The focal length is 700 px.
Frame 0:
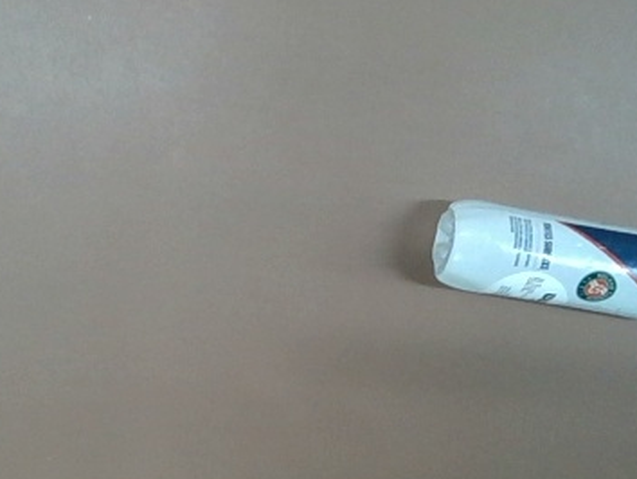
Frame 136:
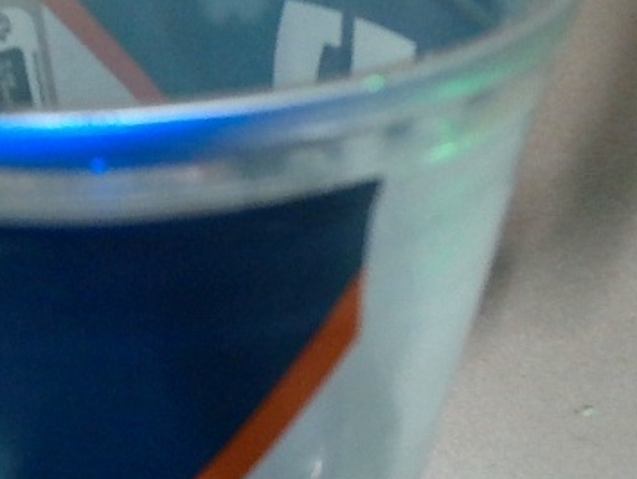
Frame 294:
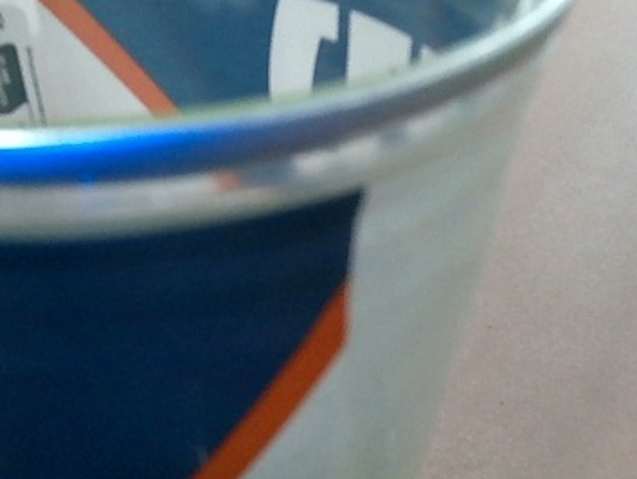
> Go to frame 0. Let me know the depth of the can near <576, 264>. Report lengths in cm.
roughly 57.3cm
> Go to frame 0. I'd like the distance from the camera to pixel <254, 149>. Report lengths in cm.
roughly 61.4cm
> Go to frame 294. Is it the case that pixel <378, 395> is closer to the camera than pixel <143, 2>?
yep
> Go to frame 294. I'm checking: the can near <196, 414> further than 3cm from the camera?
yep
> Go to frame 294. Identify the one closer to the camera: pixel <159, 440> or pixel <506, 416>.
pixel <159, 440>
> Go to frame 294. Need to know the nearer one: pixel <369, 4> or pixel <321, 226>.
pixel <321, 226>
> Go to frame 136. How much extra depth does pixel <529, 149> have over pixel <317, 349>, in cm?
roughly 4.5cm
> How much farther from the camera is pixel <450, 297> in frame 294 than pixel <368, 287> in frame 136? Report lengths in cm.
18.8cm
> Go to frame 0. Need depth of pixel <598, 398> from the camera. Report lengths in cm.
roughly 66.9cm
